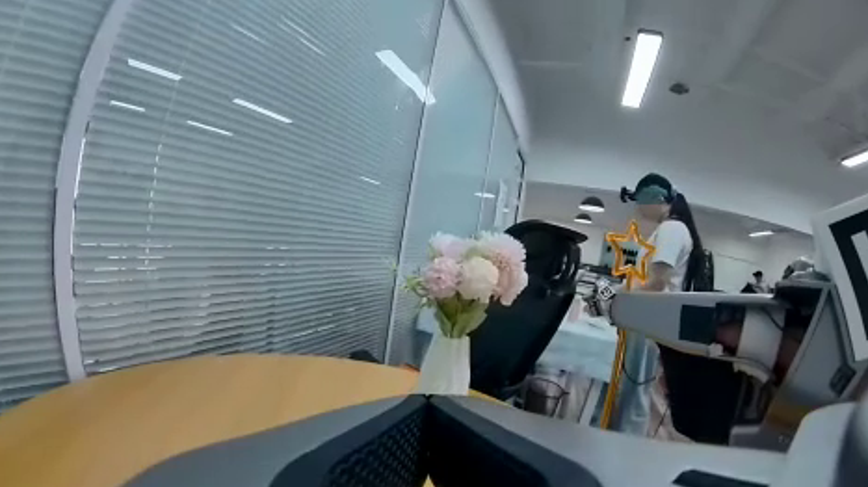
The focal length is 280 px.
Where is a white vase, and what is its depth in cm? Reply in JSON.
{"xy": [447, 361], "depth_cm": 33.9}
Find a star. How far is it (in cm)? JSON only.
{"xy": [632, 274], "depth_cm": 18.4}
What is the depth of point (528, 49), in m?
2.797
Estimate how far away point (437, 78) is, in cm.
124.0
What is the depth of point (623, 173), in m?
3.611
